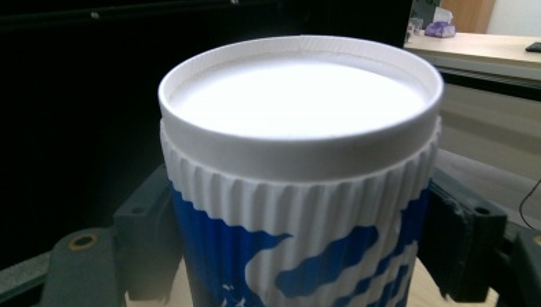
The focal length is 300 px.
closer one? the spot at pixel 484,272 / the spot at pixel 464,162 spot at pixel 484,272
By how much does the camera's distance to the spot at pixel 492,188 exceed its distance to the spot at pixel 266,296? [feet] 5
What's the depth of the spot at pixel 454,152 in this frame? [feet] 5
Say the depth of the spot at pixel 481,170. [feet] 5
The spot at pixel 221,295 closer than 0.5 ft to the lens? yes
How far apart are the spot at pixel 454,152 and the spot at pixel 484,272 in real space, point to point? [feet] 6
